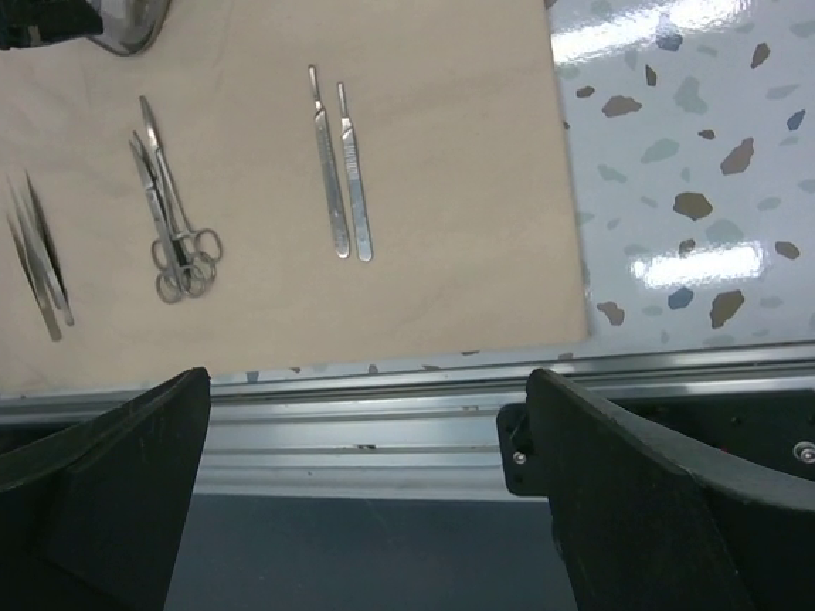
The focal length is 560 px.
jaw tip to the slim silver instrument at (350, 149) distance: 10.9 in
